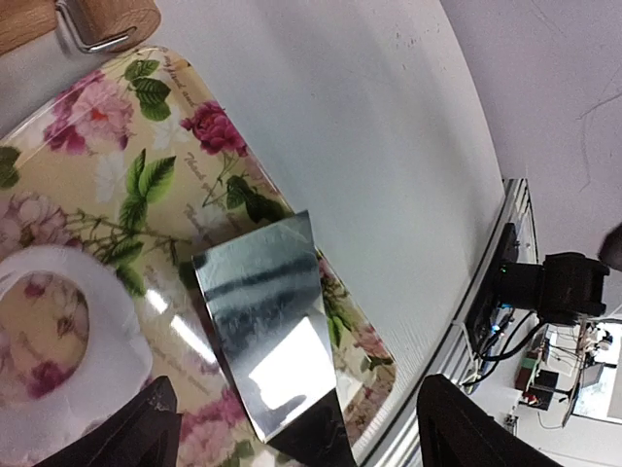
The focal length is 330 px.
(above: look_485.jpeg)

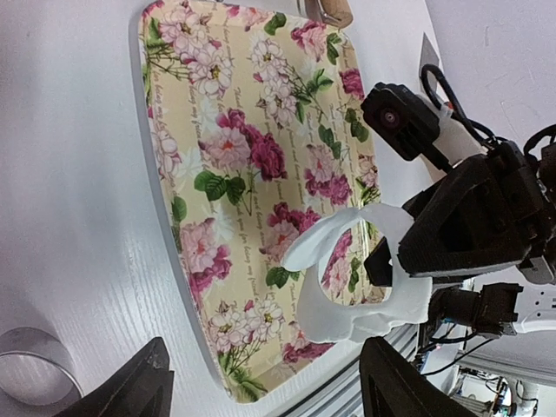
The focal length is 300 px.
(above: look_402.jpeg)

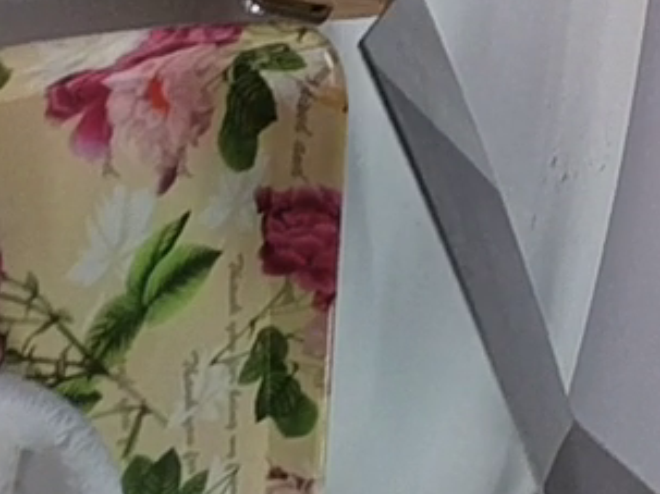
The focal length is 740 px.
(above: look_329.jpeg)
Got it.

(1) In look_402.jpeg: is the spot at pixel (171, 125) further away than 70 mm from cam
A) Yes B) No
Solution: A
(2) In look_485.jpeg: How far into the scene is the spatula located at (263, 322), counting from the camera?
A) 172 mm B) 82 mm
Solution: A
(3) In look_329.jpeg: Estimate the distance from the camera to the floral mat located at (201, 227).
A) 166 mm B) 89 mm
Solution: A
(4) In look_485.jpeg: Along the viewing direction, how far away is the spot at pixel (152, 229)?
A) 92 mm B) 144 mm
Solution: B
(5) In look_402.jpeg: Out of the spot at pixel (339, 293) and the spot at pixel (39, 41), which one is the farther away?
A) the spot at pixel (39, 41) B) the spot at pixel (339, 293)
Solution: B
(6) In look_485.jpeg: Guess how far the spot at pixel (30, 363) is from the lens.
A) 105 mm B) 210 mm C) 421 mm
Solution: A
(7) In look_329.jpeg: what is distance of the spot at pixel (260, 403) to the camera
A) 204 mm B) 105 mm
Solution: A
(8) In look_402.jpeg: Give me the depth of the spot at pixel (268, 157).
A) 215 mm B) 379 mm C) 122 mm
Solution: A
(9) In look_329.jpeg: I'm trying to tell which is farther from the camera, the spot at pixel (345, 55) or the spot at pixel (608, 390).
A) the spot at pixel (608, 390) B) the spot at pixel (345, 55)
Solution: A
